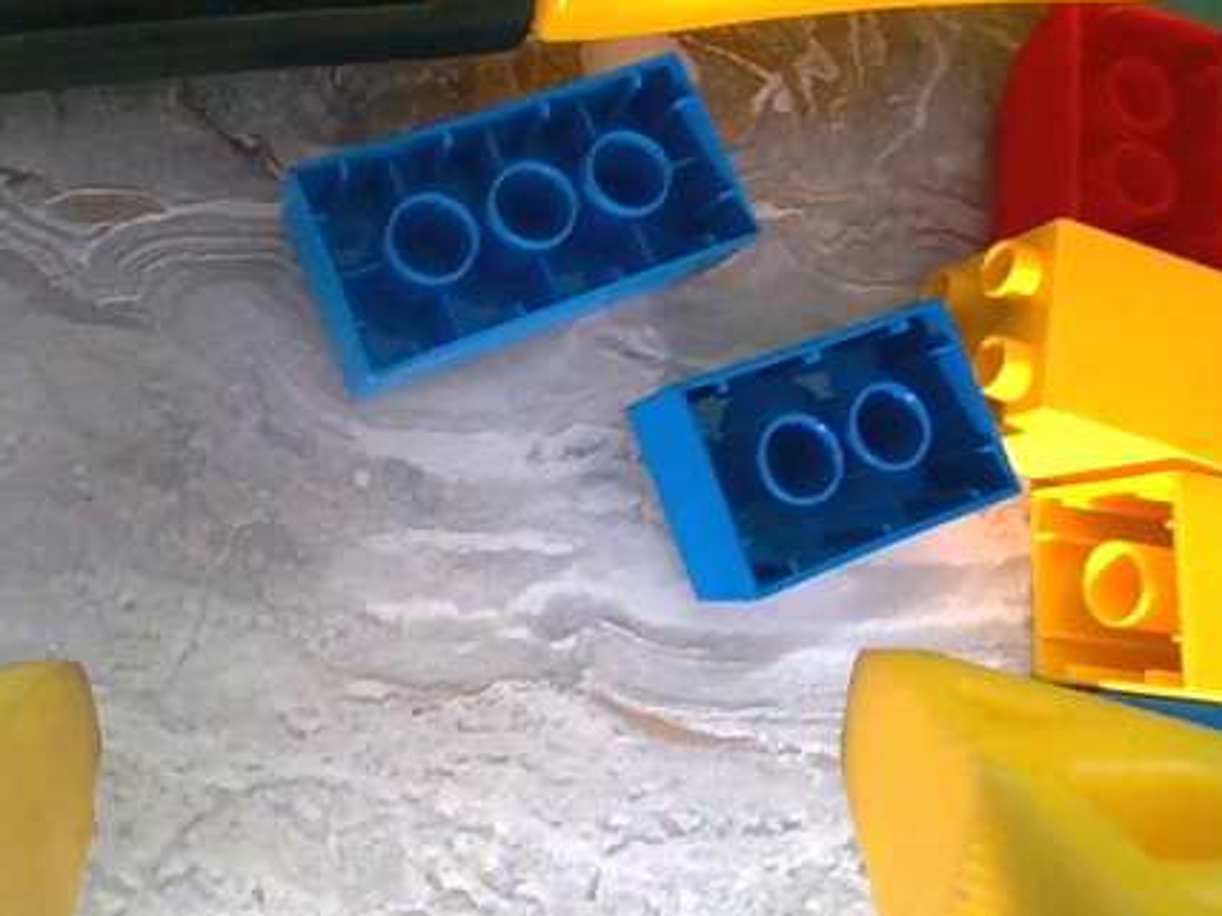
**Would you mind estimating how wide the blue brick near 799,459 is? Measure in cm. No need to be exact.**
3 centimeters

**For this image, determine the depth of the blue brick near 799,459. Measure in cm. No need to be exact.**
17 centimeters

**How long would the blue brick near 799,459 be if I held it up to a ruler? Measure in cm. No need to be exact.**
5 centimeters

